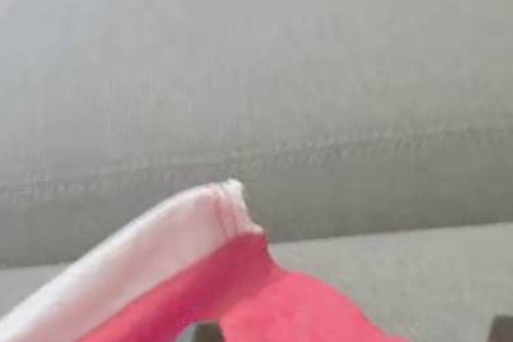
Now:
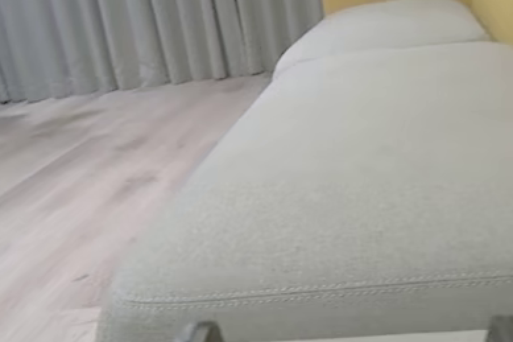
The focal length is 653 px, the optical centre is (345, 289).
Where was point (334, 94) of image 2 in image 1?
out of view
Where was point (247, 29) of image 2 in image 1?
out of view
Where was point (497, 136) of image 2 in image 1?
out of view
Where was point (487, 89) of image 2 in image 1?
out of view
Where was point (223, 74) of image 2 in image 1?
out of view
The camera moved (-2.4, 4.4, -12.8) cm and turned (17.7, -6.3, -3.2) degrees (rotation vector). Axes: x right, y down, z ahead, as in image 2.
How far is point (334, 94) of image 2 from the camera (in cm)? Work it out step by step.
In image 1: out of view, so can't triangulate
Depth ≈ 101.4 cm
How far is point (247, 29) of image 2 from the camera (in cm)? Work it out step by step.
In image 1: out of view, so can't triangulate
Depth ≈ 348.0 cm
